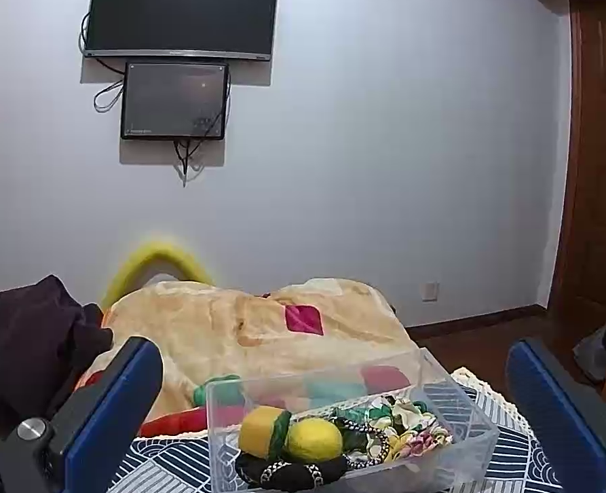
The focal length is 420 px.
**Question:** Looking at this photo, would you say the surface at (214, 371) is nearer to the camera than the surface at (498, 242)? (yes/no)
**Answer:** yes

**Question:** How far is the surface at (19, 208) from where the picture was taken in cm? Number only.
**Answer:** 139

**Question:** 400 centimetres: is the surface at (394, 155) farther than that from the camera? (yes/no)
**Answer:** no

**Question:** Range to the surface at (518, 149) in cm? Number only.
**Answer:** 199

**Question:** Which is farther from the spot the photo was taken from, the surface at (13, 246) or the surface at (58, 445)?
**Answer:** surface at (13, 246)

